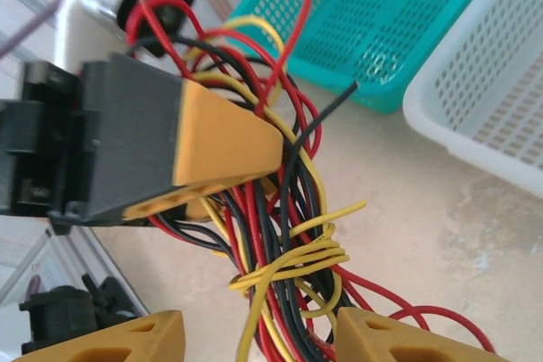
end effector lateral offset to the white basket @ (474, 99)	Right by 22 cm
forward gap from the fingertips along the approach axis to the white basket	30 cm
